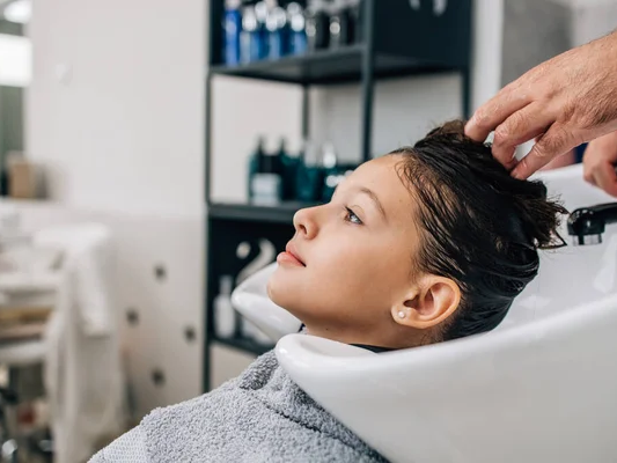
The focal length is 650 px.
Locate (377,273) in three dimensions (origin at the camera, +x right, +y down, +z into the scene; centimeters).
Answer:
(8, 5, 71)

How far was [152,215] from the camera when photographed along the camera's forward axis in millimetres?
2849

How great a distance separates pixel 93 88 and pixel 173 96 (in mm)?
799

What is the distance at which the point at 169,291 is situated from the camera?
9.19ft

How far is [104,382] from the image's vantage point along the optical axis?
2426mm

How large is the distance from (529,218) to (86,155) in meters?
3.16

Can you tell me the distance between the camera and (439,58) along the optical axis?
5.80ft

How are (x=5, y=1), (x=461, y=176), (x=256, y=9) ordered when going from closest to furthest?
(x=461, y=176) < (x=256, y=9) < (x=5, y=1)

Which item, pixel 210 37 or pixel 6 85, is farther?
pixel 6 85

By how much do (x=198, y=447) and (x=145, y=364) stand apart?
2.40 m

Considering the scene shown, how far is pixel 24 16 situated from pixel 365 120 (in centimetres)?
399

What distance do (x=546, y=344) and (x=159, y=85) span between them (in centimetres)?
267

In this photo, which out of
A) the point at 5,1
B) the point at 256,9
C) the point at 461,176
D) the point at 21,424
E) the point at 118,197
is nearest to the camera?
the point at 461,176

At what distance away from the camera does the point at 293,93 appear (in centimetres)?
233

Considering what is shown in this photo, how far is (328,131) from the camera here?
223cm

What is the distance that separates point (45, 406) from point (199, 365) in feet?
2.40

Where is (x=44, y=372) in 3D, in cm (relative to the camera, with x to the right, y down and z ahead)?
(-100, 53, 247)

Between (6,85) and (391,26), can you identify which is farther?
(6,85)

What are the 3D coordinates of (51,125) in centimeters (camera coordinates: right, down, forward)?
(-151, -62, 383)

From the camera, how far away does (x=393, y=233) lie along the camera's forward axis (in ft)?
2.35

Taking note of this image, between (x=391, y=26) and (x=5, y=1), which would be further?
(x=5, y=1)

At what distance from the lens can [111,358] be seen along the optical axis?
7.90 ft

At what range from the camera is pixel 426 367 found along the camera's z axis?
45cm
